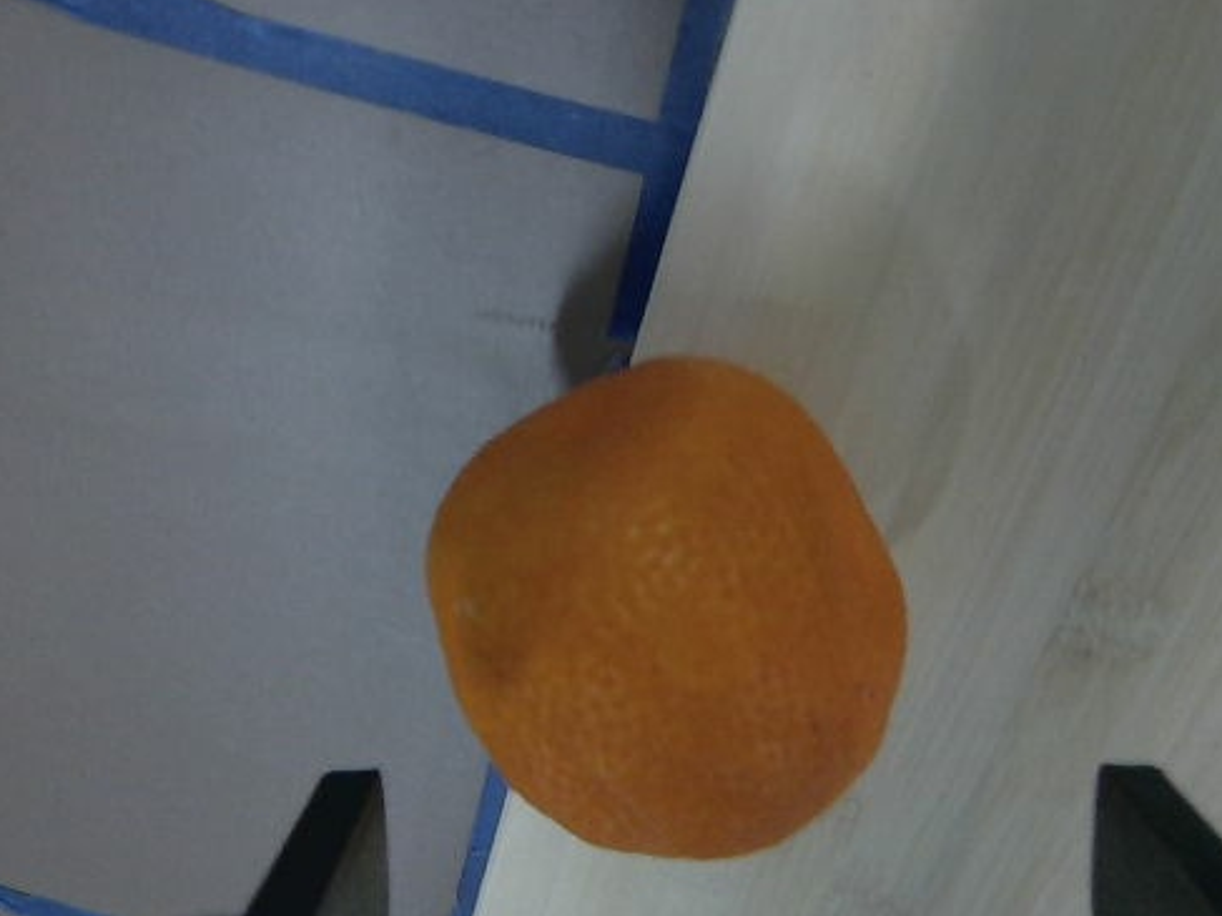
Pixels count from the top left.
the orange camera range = 15.4 cm.
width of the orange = 6.6 cm.
